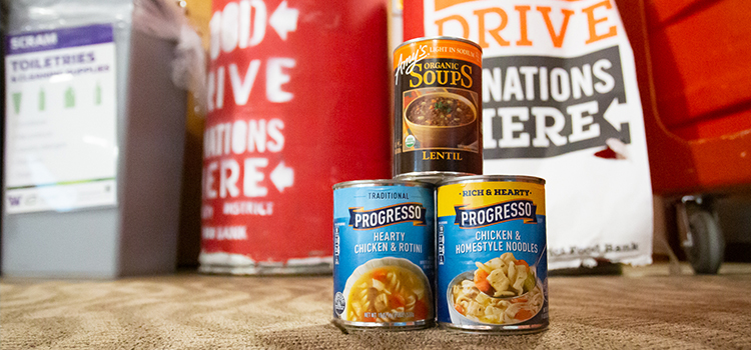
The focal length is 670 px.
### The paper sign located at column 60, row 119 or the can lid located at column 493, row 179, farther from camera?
paper sign

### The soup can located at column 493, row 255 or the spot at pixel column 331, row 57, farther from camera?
spot at pixel column 331, row 57

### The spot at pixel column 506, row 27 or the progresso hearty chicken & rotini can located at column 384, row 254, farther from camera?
spot at pixel column 506, row 27

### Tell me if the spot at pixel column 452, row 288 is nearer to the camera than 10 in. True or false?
false

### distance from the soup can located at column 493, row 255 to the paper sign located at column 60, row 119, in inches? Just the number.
28.7

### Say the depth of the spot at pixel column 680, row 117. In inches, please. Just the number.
38.9

